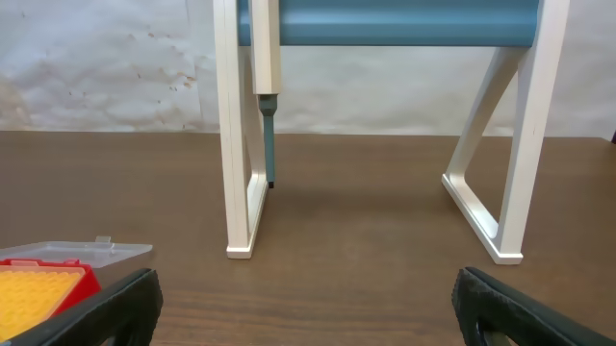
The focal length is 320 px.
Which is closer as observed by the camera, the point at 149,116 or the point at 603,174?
the point at 603,174

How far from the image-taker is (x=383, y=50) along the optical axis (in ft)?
1.812

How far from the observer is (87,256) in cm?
33.3

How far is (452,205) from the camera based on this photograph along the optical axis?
419 mm

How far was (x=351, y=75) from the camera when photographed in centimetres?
57.3

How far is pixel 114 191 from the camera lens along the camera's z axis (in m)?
0.449

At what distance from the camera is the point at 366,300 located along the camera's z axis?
0.292m

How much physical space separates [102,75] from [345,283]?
583mm

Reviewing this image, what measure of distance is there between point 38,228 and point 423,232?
18.36 inches

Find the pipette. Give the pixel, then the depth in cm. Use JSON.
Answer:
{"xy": [267, 106], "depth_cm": 27.3}

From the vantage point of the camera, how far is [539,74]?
263 mm

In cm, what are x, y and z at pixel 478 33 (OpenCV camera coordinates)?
(14.7, -12.1, 26.6)

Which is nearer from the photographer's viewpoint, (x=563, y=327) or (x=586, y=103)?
(x=563, y=327)

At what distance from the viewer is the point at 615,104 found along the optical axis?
582mm

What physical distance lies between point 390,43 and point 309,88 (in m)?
0.318

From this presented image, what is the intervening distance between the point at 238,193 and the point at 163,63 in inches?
15.31

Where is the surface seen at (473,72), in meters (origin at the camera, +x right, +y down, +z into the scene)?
(0.299, -0.183, 0.561)

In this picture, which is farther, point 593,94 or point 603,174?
point 593,94
